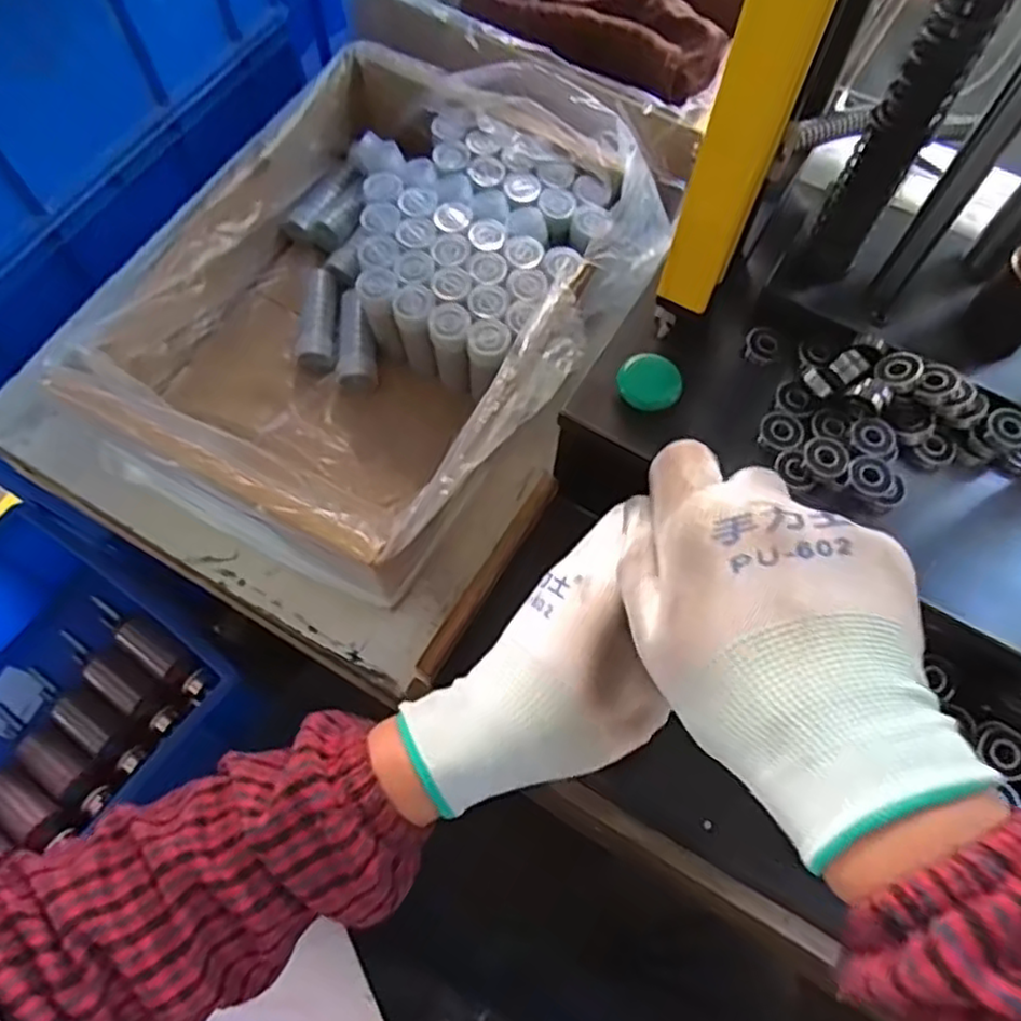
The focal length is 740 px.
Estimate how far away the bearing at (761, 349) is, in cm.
46.8
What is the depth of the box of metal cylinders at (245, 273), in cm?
55.4
